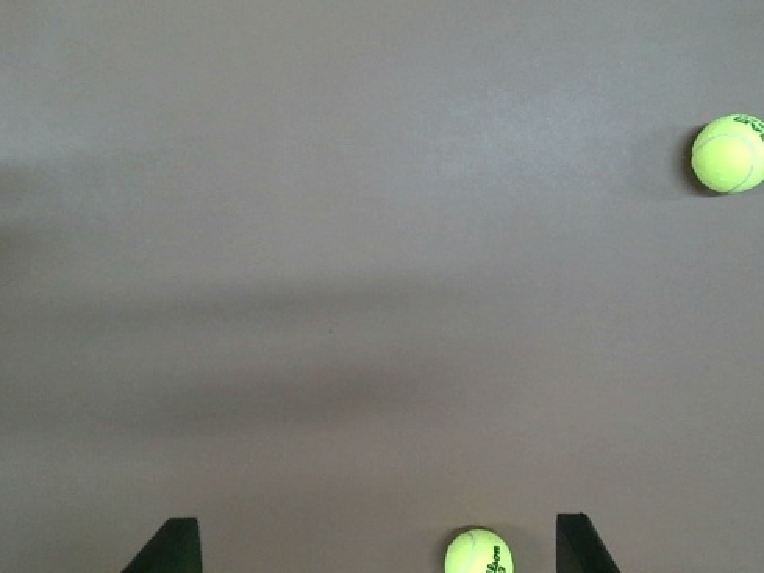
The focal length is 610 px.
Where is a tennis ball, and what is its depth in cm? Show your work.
Pixel: (733, 160)
Edges: (706, 126), (761, 181)
Span in the image = sqrt((761 - 706)^2 + (181 - 126)^2) = 78 px
Real span ≈ 6.5 cm
Depth = focal length * real span / span in the image = 610 * 6.5 / 78 = 50.8 cm
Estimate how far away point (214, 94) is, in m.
0.554
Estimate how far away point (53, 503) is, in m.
0.643
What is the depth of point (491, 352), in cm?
59.0
